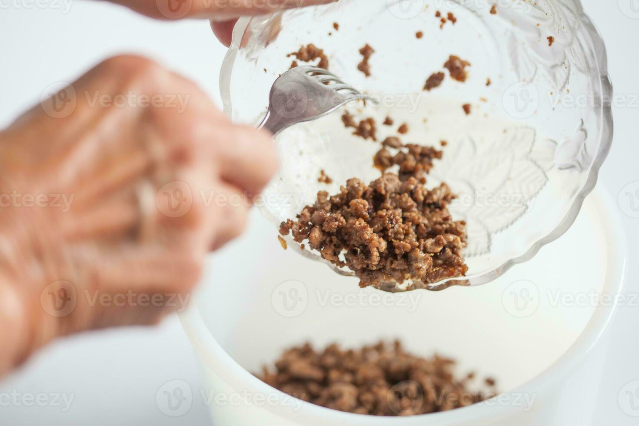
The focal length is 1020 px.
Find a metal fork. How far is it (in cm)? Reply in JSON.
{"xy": [306, 97], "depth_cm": 52.2}
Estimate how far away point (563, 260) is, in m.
0.561
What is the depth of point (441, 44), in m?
0.582
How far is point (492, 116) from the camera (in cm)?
58.5
